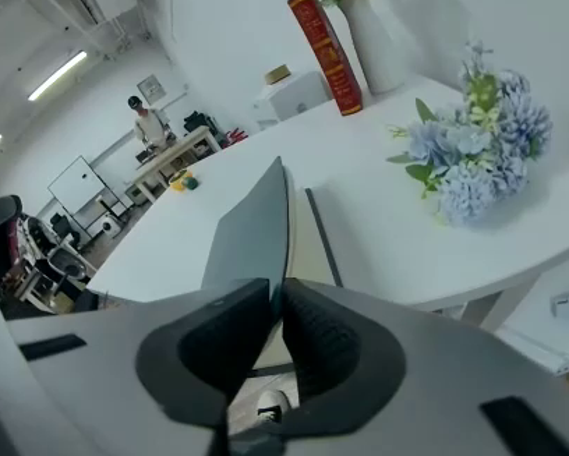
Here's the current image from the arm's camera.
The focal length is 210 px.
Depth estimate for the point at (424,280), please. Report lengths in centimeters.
14.9
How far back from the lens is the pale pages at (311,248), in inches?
8.6
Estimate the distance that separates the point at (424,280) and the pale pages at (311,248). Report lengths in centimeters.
10.7
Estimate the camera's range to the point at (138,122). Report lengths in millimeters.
2386
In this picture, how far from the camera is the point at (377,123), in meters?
0.336
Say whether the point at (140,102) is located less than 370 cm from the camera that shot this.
yes
